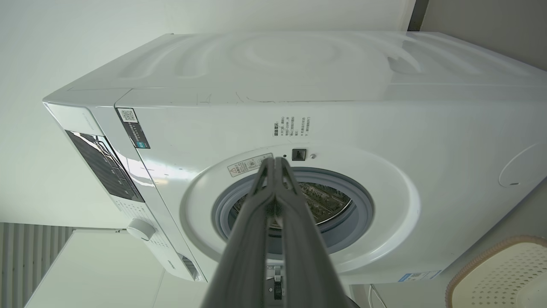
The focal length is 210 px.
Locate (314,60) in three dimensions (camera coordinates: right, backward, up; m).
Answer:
(0.080, -0.395, 0.170)

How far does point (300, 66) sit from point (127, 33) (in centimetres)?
68.0

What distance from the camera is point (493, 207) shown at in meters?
0.40

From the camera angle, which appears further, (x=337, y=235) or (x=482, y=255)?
(x=337, y=235)

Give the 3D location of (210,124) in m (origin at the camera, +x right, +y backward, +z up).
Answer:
(-0.080, -0.277, 0.035)

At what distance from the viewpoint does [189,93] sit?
0.28 meters

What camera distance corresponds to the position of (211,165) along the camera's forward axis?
0.32m

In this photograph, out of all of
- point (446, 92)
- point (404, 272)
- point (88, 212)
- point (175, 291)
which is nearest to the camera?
point (446, 92)

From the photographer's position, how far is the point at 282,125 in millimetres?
276

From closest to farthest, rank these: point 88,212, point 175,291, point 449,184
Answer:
point 449,184, point 175,291, point 88,212

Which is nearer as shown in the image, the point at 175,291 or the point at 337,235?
the point at 337,235

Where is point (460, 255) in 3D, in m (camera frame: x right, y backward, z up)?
(0.504, -0.533, -0.278)

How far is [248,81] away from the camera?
12.38 inches

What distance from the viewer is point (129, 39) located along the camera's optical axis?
0.71 m

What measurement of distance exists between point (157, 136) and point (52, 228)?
5.884 feet

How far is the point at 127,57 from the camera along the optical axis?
411mm

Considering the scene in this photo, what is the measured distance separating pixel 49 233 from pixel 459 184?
2.12 metres

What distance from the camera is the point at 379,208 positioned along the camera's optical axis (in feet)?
1.39

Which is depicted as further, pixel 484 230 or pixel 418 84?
pixel 484 230

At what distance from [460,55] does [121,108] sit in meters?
0.63

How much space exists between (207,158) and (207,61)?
197mm

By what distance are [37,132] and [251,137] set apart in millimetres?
1204

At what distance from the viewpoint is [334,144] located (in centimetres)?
29.5
